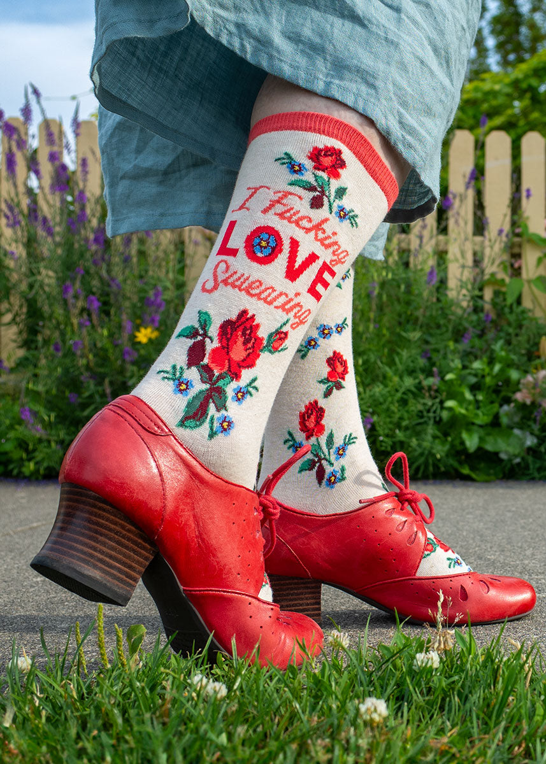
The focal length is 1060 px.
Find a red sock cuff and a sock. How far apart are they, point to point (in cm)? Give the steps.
Red sock cuff: pixel (340, 136), depth ≈ 79.0 cm
Sock: pixel (267, 283), depth ≈ 78.5 cm
Gap across the image ≈ 12.3 cm
Depth gap = 79.0 - 78.5 = 0.5 cm
Distance = sqrt(gap across the image^2 + depth gap^2) = sqrt(12.3^2 + 0.5^2) = 12.3 cm
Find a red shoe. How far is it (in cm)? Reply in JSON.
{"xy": [166, 537], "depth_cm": 77.1}
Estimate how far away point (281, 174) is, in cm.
79.5
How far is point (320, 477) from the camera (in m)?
0.96
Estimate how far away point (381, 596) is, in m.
0.95
